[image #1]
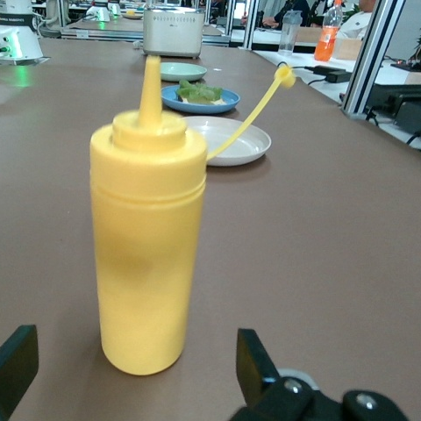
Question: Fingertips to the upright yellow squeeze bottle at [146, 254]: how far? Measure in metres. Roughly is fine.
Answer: 0.04 meters.

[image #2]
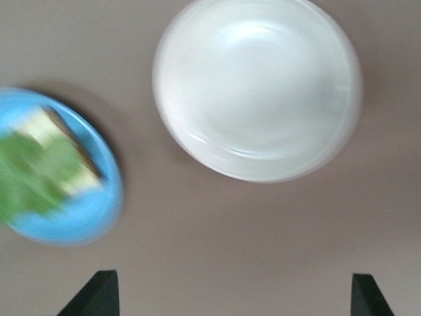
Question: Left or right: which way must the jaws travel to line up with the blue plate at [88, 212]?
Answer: Left.

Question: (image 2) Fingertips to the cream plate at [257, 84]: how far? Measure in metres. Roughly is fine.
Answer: 0.27 meters.

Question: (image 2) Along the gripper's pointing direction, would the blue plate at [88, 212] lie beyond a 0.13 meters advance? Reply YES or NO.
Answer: YES.

